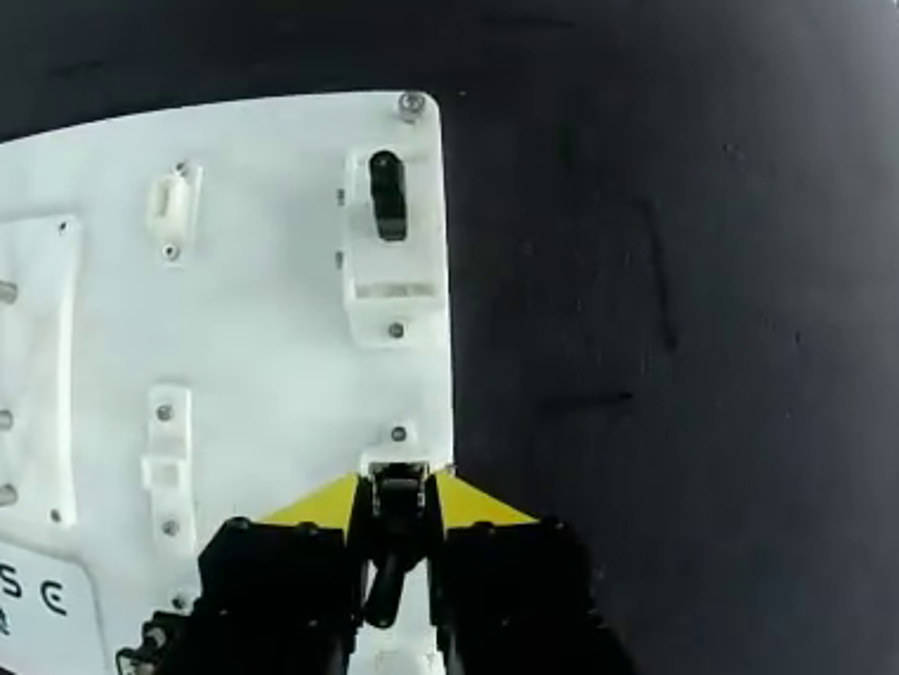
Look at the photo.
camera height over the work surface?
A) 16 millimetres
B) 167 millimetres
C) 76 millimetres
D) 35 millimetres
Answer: B
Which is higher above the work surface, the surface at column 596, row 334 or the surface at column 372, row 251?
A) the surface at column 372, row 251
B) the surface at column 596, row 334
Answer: A
